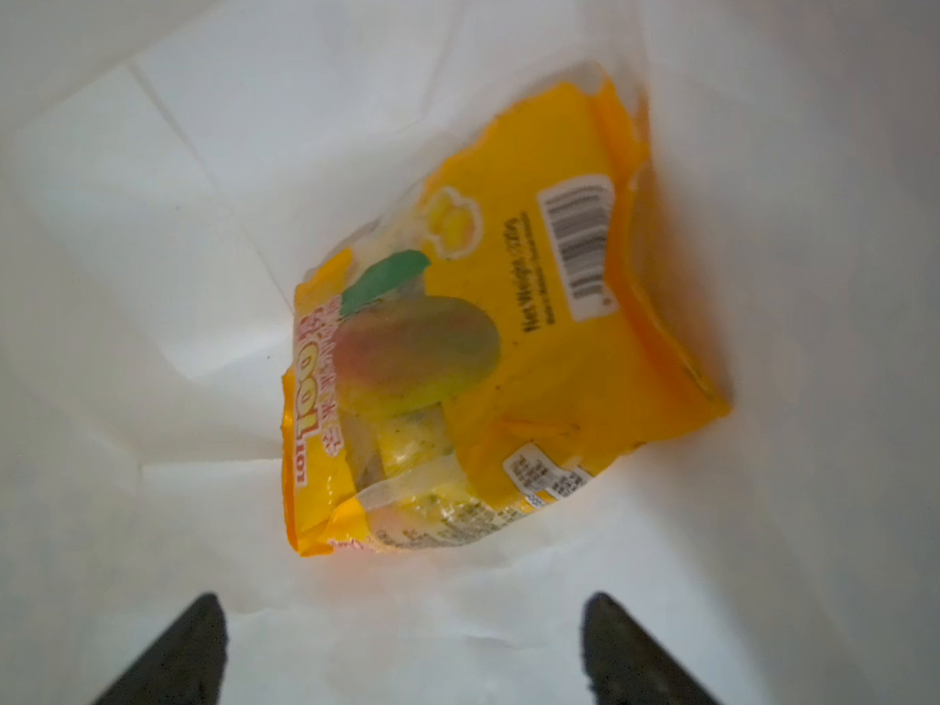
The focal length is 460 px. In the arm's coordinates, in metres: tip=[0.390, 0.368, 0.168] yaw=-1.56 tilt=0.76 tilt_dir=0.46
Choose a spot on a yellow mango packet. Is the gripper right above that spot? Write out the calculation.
Yellow mango packet: pixel (488, 367)
Where the gripper would land: (480, 546)
Offset right in the picture ≈ 0.010 m
Offset up in the picture ≈ 0.056 m
Picture right, in the arm's axes = (cos(yaw), sin(yaw)) = (cos(-1.56), sin(-1.56)) = (0.011, -1.000)
Picture up, in the arm's axes = (-sin(yaw), cos(yaw)) = (1.000, 0.011)
Move = offset right * picture right + offset up * picture up = 0.010 * (0.011, -1.000) + 0.056 * (1.000, 0.011) = (0.056, -0.009) m
New position = tip + move = (0.390, 0.368) + (0.056, -0.009) = (0.446, 0.359) m
Distance to move = sqrt(0.056^2 + (-0.009)^2) = 0.057 m
Lined up (within 0.02 m)? 0.057 >= 0.02, so no
